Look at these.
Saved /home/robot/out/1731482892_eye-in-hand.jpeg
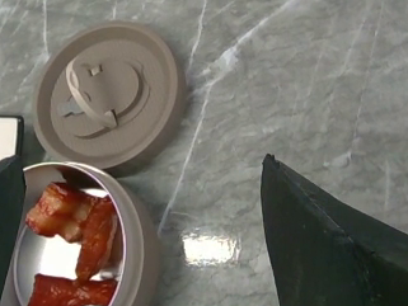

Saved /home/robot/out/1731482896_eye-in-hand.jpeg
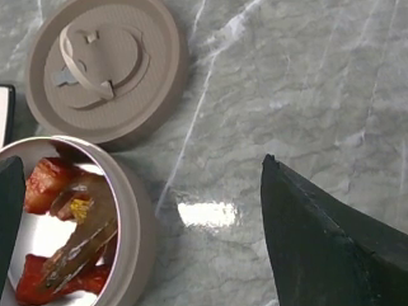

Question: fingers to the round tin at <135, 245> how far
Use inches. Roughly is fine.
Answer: 5 inches away.

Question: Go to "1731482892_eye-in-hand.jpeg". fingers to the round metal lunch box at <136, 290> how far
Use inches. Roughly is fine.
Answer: Roughly 6 inches.

